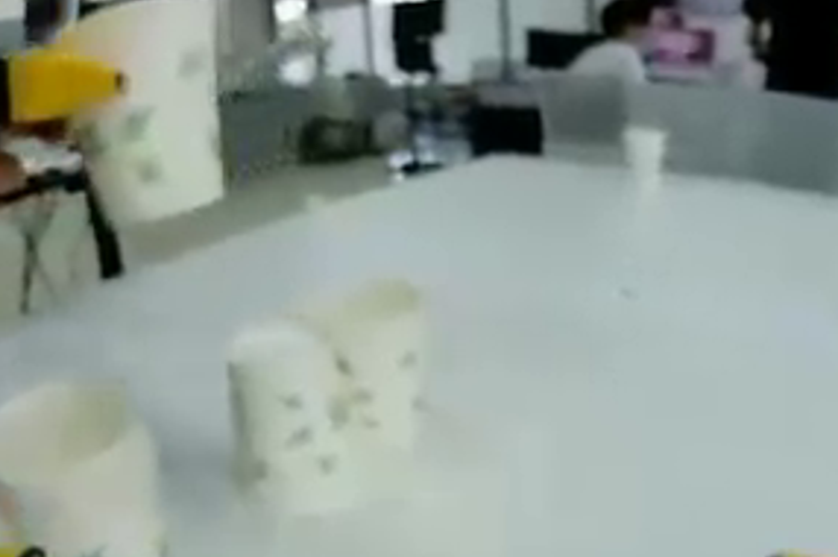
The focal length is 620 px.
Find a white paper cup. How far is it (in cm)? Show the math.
Position in the image: (297, 461)
Endpoints: (231, 423), (348, 414)
Size in pixels = √((348 - 231)² + (423 - 414)²) = 117 px
True size ≈ 5.9 cm
Depth = focal length · true size / size in pixels = 620 · 5.9 / 117 = 31.3 cm
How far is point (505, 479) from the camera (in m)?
0.315
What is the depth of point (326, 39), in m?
5.320
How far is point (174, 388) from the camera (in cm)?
43.4
